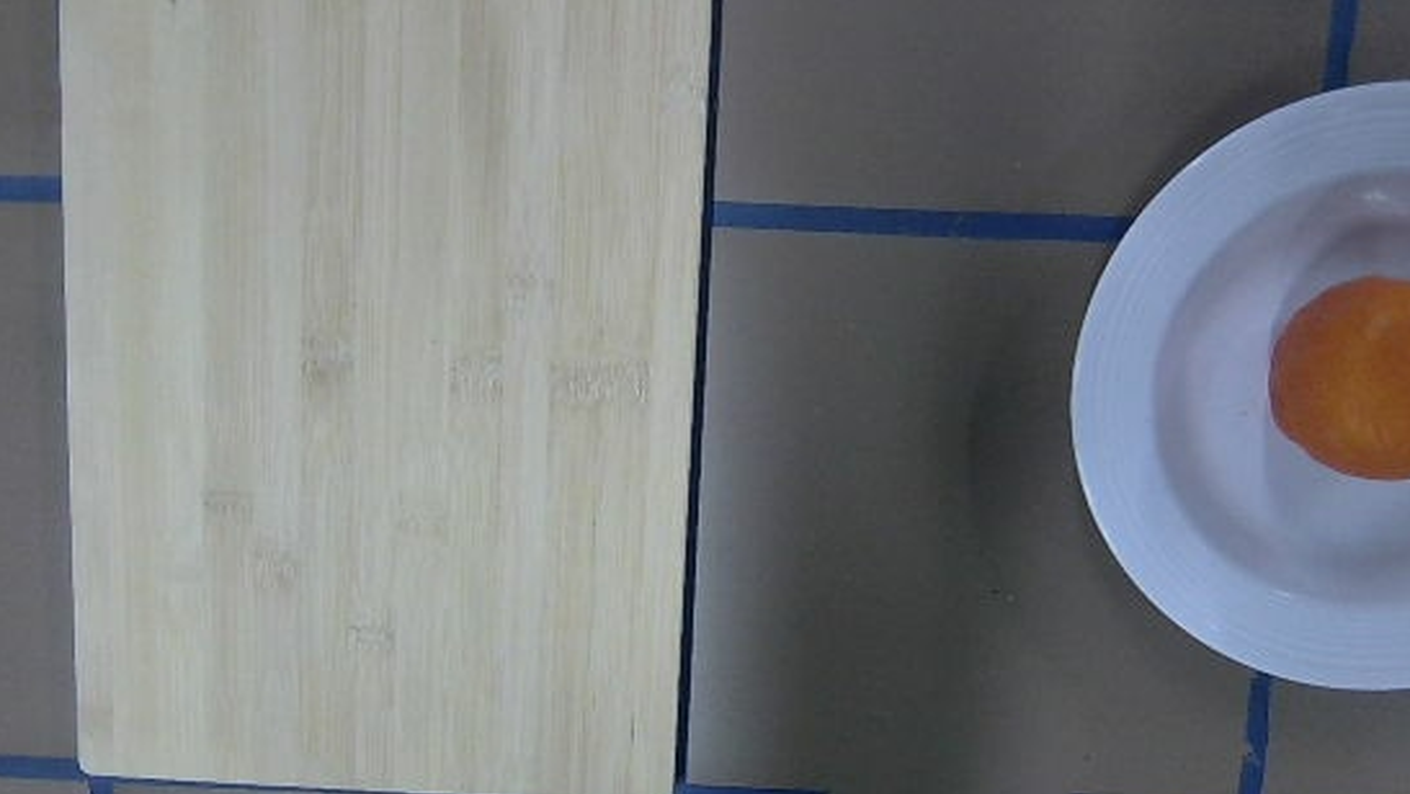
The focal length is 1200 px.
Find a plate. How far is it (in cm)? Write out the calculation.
Position in the image: (1308, 573)
Opposite edges: (1314, 99), (1314, 684)
Span in the image = 684 - 99 = 585 px
True span ≈ 21.8 cm
Distance = focal length × true span / span in the image = 1200 × 21.8 / 585 = 44.7 cm
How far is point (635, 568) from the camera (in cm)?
47.3
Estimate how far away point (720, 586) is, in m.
0.485
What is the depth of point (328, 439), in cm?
46.6
